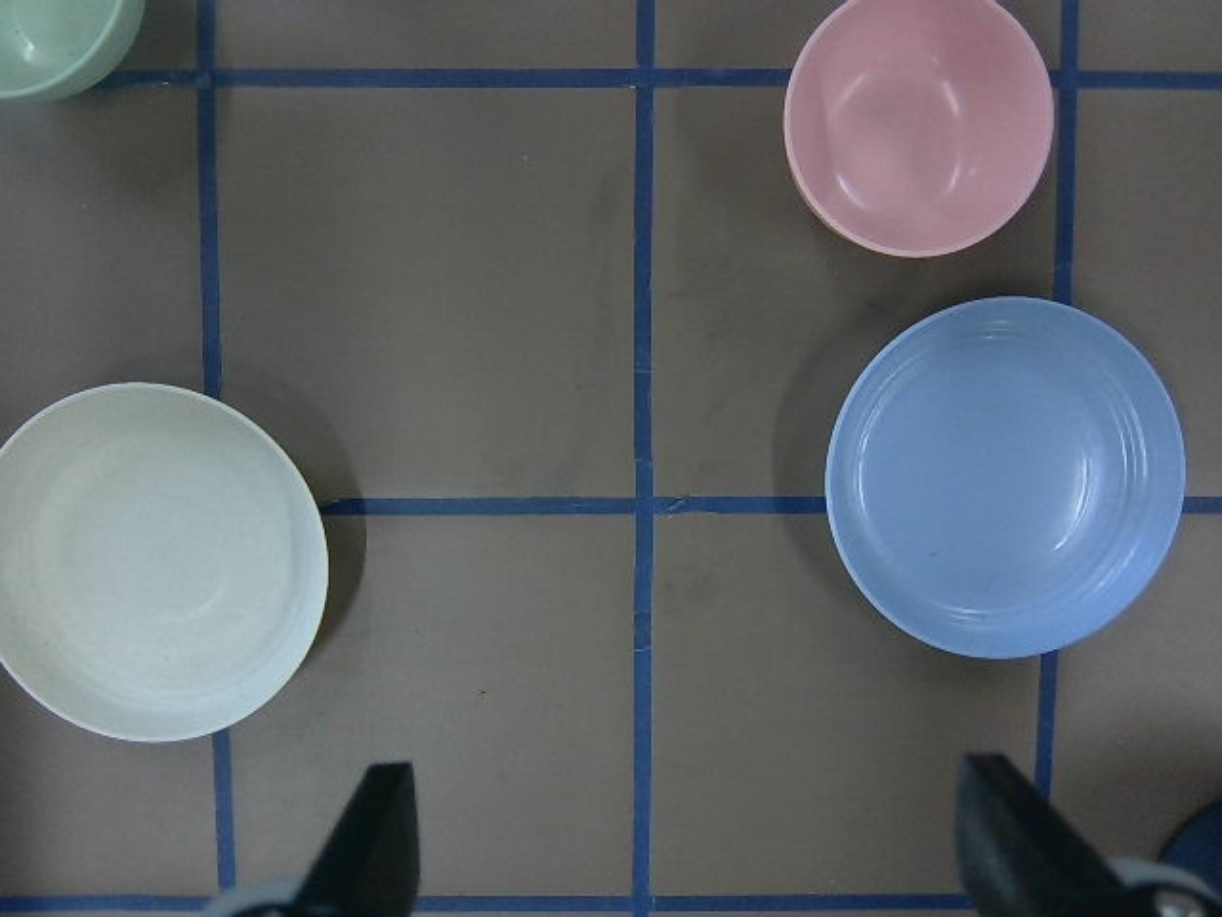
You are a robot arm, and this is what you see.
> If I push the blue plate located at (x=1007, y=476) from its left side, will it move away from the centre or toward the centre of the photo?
away from the centre
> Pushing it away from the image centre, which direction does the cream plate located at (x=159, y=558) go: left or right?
left
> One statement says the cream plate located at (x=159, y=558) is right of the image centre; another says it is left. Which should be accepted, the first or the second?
the second
